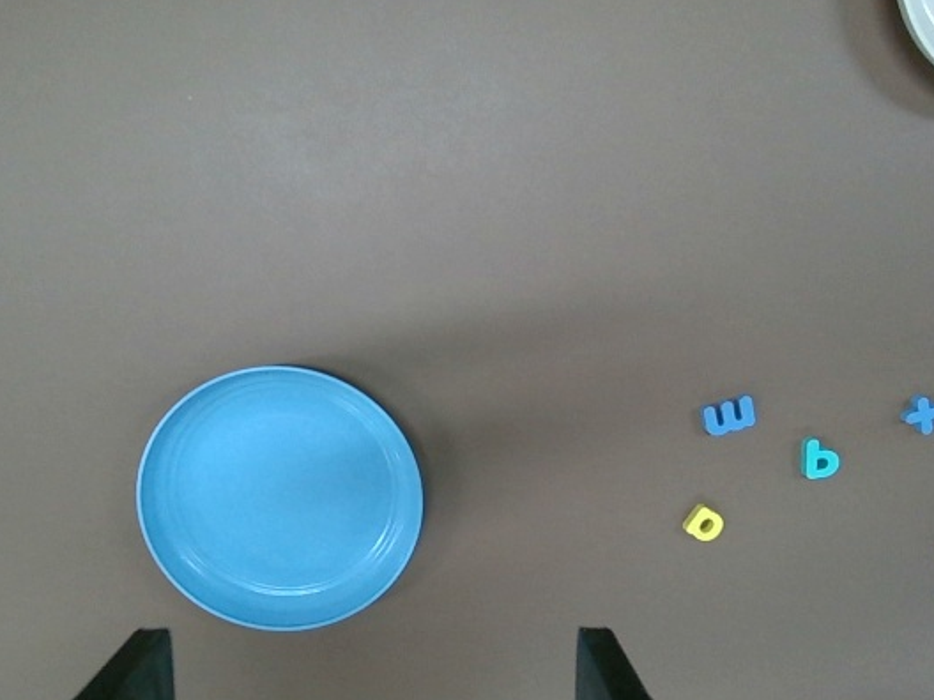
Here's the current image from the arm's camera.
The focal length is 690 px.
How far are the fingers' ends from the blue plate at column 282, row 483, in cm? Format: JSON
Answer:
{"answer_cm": 34.2}
